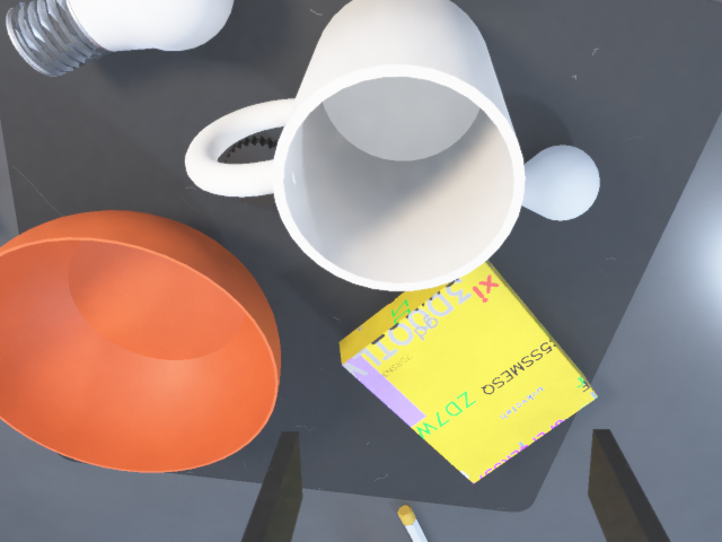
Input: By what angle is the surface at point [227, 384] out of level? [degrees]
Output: 55 degrees
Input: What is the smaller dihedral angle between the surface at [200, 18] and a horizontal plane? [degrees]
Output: 47 degrees
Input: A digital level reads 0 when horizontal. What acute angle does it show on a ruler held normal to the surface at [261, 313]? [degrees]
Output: 5 degrees
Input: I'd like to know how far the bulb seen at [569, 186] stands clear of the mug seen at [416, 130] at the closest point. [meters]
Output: 0.012 m
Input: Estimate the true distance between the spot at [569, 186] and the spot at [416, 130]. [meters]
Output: 0.066 m
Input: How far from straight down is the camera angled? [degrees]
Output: 35 degrees
